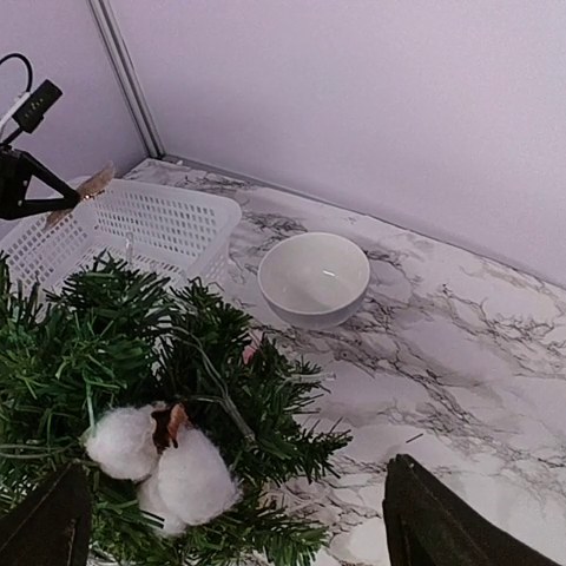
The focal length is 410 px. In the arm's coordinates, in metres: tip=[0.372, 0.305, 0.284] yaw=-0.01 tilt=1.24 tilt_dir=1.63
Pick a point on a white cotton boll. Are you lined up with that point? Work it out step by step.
White cotton boll: pixel (198, 489)
Going straight down, the gripper lands at: (289, 542)
Offset right in the picture ≈ -0.020 m
Offset up in the picture ≈ 0.008 m
Picture right, in the arm's axes = (cos(yaw), sin(yaw)) = (cos(-0.01), sin(-0.01)) = (1.000, -0.010)
Picture up, in the arm's axes = (-sin(yaw), cos(yaw)) = (0.010, 1.000)
Move = offset right × picture right + offset up × picture up = -0.020 × (1.000, -0.010) + 0.008 × (0.010, 1.000) = (-0.020, 0.008) m
Target = tip + move = (0.372, 0.305) + (-0.020, 0.008) = (0.352, 0.313) m
Distance to move = √((-0.020)² + 0.008²) = 0.022 m
Lined up (within 0.02 m)? 0.022 ≥ 0.02, so no
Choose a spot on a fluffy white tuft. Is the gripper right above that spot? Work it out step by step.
Fluffy white tuft: pixel (151, 504)
Going straight down, the gripper lands at: (289, 542)
Offset right in the picture ≈ -0.040 m
Offset up in the picture ≈ 0.005 m
Picture right, in the arm's axes = (cos(yaw), sin(yaw)) = (cos(-0.01), sin(-0.01)) = (1.000, -0.010)
Picture up, in the arm's axes = (-sin(yaw), cos(yaw)) = (0.010, 1.000)
Move = offset right × picture right + offset up × picture up = -0.040 × (1.000, -0.010) + 0.005 × (0.010, 1.000) = (-0.040, 0.005) m
Target = tip + move = (0.372, 0.305) + (-0.040, 0.005) = (0.332, 0.310) m
Distance to move = √((-0.040)² + 0.005²) = 0.040 m
Lined up (within 0.02 m)? 0.040 ≥ 0.02, so no
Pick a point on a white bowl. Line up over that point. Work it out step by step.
White bowl: pixel (313, 276)
Going straight down, the gripper lands at: (289, 542)
Offset right in the picture ≈ 0.041 m
Offset up in the picture ≈ 0.298 m
Picture right, in the arm's axes = (cos(yaw), sin(yaw)) = (cos(-0.01), sin(-0.01)) = (1.000, -0.010)
Picture up, in the arm's axes = (-sin(yaw), cos(yaw)) = (0.010, 1.000)
Move = offset right × picture right + offset up × picture up = 0.041 × (1.000, -0.010) + 0.298 × (0.010, 1.000) = (0.044, 0.298) m
Target = tip + move = (0.372, 0.305) + (0.044, 0.298) = (0.416, 0.603) m
Distance to move = √(0.044² + 0.298²) = 0.301 m
Lined up before moving (within 0.02 m)? 0.301 ≥ 0.02, so no
